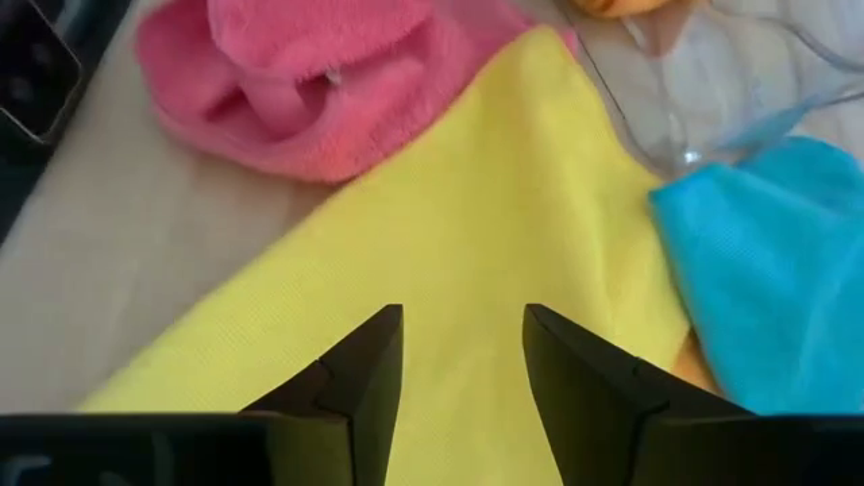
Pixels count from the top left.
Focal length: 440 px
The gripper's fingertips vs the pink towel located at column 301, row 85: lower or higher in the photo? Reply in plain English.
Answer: The gripper's fingertips are lower in the photo.
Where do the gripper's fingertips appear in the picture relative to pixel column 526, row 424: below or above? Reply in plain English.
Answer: In the picture, the gripper's fingertips are above pixel column 526, row 424.
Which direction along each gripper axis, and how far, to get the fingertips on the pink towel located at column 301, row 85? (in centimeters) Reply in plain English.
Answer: The end effector reaches the pink towel located at column 301, row 85 with its fingertips after moving 7.0 centimeters left, 5.3 centimeters up and 12.1 centimeters forward.
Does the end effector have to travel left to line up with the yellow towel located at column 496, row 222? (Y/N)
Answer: N
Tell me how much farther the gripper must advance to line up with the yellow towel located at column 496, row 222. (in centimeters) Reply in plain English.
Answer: The forward distance from the fingertips along the gripper's axis to the yellow towel located at column 496, row 222 is 11.7 centimeters.
